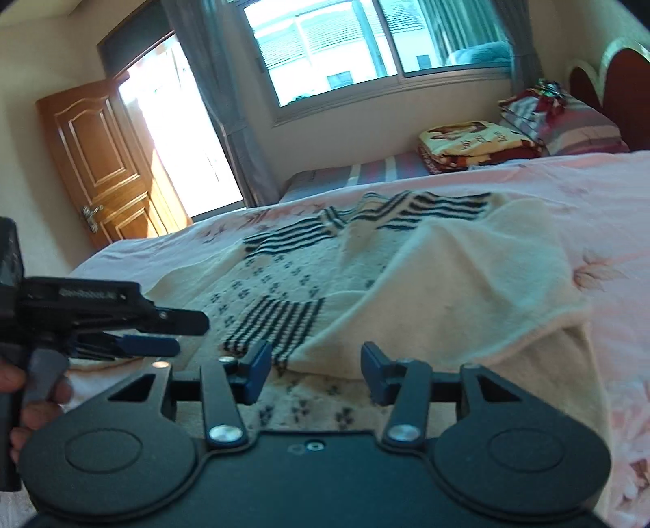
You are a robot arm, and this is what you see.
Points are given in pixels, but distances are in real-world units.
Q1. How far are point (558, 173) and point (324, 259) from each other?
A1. 0.4 meters

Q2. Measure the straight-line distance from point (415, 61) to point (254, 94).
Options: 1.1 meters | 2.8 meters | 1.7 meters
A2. 1.1 meters

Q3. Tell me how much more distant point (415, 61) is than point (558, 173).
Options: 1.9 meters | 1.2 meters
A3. 1.2 meters

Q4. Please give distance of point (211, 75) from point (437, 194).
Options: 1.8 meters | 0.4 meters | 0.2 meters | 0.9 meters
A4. 1.8 meters

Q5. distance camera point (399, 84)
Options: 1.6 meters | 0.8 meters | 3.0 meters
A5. 1.6 meters

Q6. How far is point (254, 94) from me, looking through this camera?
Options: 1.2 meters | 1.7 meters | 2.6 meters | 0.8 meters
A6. 1.7 meters

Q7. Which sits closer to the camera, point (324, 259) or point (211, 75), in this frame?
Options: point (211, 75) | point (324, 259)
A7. point (324, 259)

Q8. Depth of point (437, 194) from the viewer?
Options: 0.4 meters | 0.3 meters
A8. 0.4 meters

